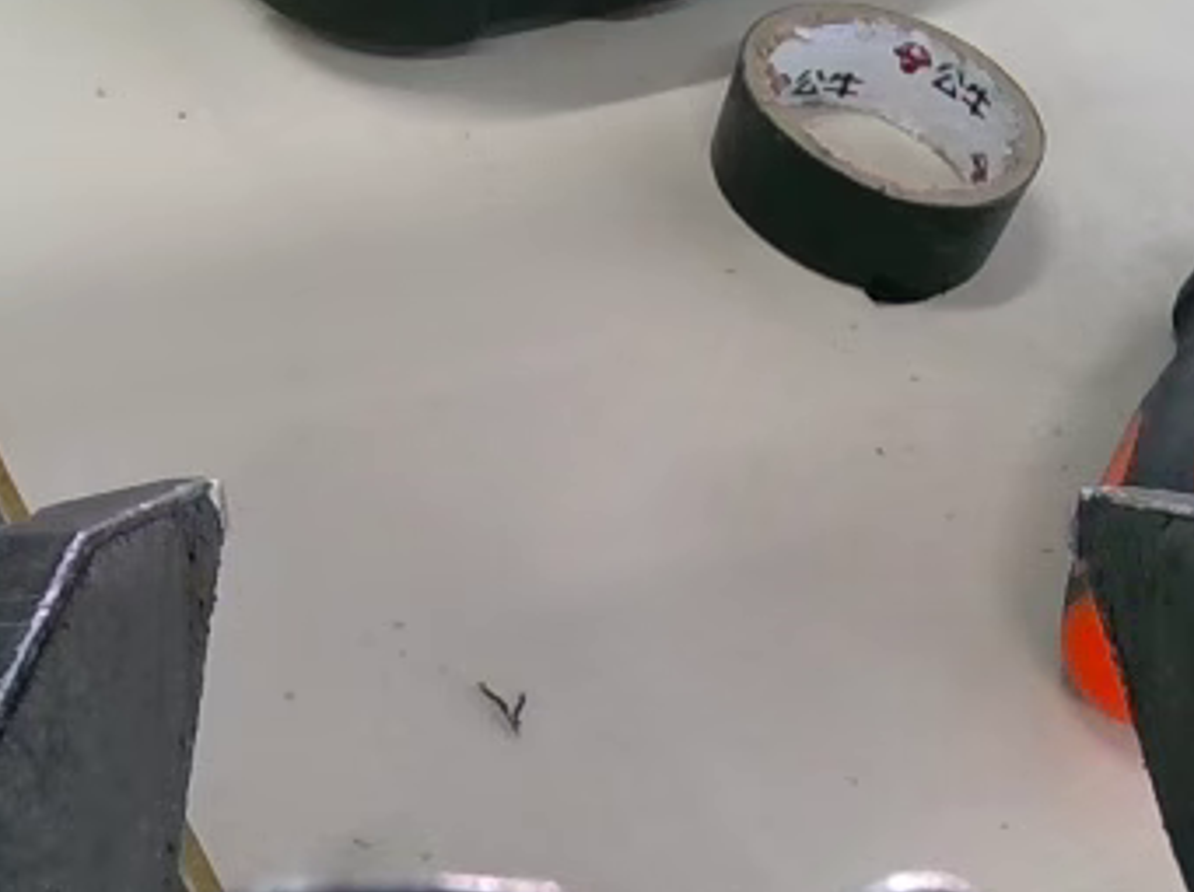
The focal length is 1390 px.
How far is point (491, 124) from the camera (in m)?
0.233
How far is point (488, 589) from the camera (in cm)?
17.0
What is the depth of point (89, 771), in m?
0.072
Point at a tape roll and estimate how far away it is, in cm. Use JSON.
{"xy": [863, 99], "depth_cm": 23.7}
